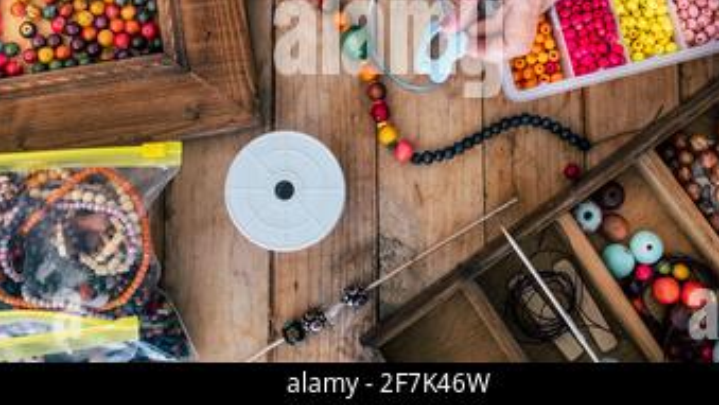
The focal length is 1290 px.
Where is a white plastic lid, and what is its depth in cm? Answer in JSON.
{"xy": [285, 191], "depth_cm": 92.2}
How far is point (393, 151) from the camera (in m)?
0.954
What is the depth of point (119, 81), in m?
0.928
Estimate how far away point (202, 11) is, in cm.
94.1
